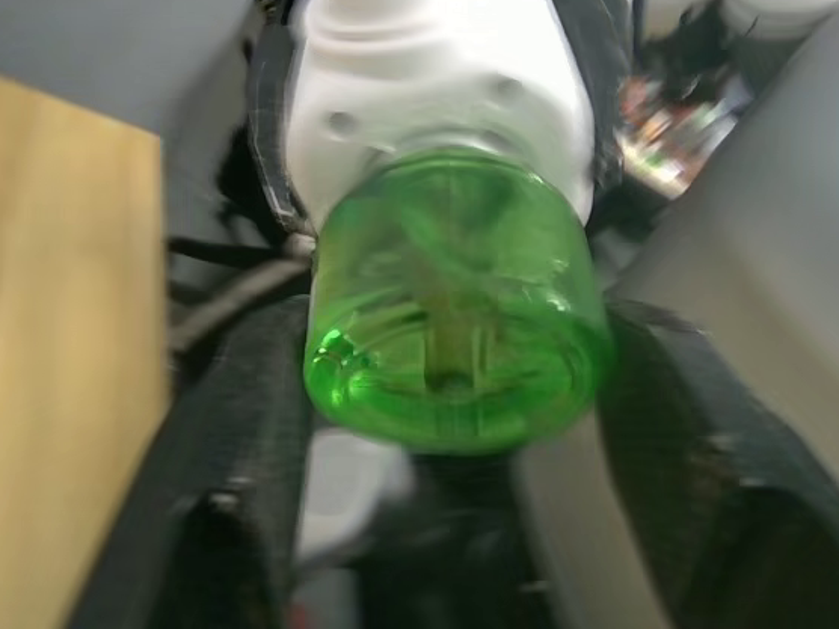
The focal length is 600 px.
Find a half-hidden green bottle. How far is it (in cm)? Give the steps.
Position in the image: (447, 376)
Opposite edges: (448, 452), (480, 150)
Size in pixels = √((480 − 448)² + (452 − 150)²) = 304 px
Physical size ≈ 4.3 cm
Distance = focal length × physical size ÷ size in pixels = 600 × 4.3 ÷ 304 = 8.5 cm
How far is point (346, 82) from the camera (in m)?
0.089
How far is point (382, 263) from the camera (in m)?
0.077
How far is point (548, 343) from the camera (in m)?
0.075
